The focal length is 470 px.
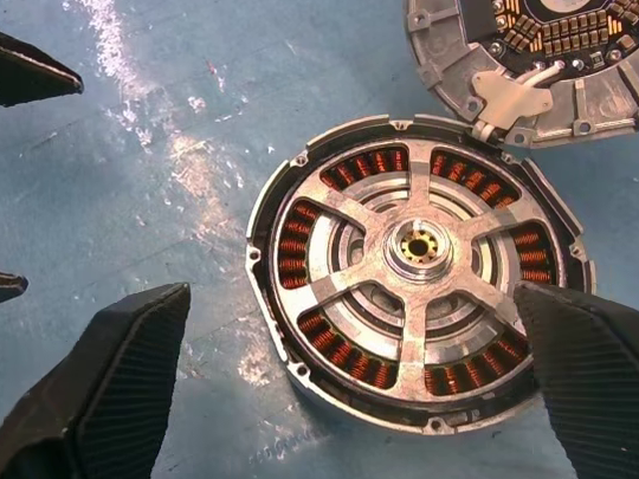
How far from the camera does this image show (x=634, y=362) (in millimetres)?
67

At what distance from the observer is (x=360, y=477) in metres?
0.14

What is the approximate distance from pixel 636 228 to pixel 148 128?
18.9 cm

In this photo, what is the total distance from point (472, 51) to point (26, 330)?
17.2 cm

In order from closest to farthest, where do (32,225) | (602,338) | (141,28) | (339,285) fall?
1. (602,338)
2. (339,285)
3. (32,225)
4. (141,28)

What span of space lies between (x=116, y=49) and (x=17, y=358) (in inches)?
5.44

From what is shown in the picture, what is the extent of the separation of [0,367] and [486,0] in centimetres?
19.5

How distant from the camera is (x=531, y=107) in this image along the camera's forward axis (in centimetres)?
14.1

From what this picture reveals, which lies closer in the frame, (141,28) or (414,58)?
(414,58)

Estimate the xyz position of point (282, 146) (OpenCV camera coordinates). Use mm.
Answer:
(-15, -37, 186)

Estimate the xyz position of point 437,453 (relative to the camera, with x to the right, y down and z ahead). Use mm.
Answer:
(35, 64, 139)

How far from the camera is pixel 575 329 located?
3.18 inches

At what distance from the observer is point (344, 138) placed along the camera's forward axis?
0.15 m

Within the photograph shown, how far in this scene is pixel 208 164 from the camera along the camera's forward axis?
18.2 centimetres

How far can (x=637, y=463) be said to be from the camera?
0.218 ft

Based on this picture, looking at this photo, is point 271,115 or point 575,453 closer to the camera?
point 575,453

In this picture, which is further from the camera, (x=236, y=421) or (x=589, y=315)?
(x=236, y=421)

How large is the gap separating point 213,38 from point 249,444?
170 mm

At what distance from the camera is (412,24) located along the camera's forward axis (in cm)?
14.8

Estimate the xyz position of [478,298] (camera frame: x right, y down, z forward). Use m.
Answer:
(0.042, 0.016, 0.126)

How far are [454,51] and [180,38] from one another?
0.414 ft

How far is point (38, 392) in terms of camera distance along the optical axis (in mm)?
59

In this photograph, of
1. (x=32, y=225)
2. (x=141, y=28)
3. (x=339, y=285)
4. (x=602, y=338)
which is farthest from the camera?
(x=141, y=28)
